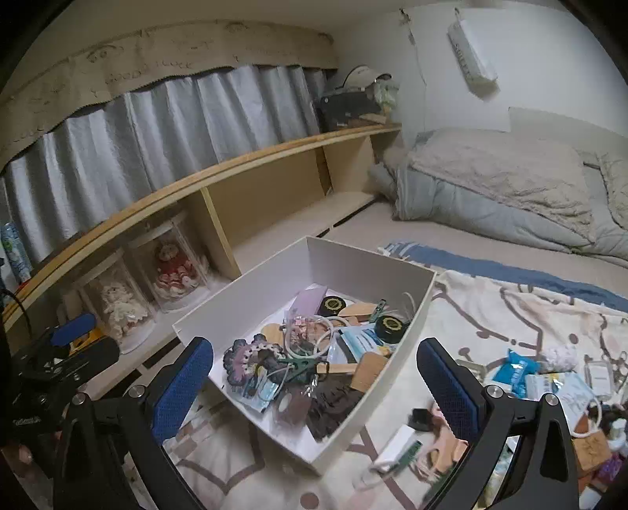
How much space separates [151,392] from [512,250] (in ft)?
2.45

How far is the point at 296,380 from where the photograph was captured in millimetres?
289

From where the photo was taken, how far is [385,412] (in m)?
0.27

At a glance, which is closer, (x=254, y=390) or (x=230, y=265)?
(x=254, y=390)

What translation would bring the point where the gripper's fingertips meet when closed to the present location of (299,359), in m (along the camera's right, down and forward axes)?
(-0.023, 0.081, 0.176)

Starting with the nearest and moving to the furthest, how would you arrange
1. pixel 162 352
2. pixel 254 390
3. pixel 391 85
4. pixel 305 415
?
pixel 305 415, pixel 254 390, pixel 162 352, pixel 391 85

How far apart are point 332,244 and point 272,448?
34.5 cm

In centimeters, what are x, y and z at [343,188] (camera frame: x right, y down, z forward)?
(12.6, -37.0, 104.7)

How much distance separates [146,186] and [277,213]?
1.643 ft

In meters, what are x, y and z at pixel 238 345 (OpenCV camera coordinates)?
(-0.113, 0.110, 0.330)

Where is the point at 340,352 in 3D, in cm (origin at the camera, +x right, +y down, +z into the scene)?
(3.6, 11.9, 33.6)

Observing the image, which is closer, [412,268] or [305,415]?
[305,415]

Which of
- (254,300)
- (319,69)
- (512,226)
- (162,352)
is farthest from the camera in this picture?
(319,69)

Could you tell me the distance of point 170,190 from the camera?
1.307 feet

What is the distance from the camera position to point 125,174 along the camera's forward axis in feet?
1.74

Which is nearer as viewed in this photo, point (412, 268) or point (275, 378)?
point (275, 378)

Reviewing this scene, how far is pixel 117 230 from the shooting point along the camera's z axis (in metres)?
0.34

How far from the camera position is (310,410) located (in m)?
0.25

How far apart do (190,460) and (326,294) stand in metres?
0.39

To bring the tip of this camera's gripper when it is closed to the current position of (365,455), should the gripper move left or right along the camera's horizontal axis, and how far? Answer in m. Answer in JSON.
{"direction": "right", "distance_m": 0.058}

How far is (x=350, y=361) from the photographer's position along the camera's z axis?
1.047ft

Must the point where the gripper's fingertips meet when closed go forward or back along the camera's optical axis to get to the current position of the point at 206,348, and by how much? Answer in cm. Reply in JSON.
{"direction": "back", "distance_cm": 3.0}

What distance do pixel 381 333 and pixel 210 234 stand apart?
0.44 meters

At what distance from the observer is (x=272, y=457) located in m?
0.23

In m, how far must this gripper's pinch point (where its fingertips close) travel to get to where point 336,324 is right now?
0.27

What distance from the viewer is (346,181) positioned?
101.9 cm

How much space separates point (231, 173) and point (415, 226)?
55.3 centimetres
